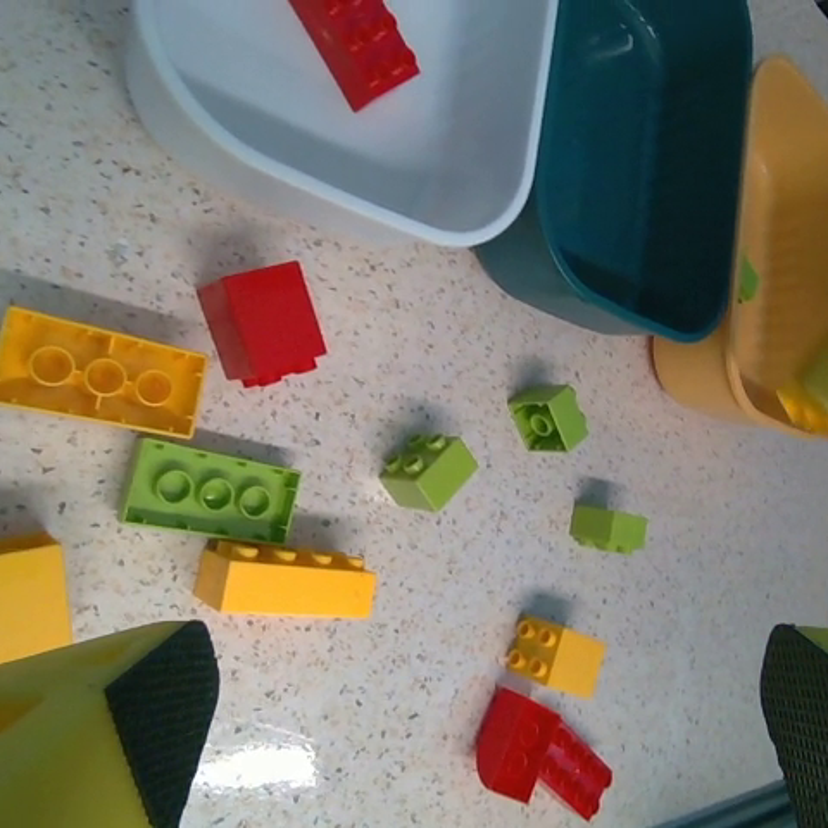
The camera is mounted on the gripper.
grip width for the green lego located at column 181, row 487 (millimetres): 31
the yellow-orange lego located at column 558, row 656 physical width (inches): 1.2
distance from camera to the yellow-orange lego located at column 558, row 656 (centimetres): 35.2
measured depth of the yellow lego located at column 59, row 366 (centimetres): 21.8
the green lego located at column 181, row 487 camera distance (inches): 10.0
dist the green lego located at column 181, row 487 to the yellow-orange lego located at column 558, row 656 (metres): 0.208
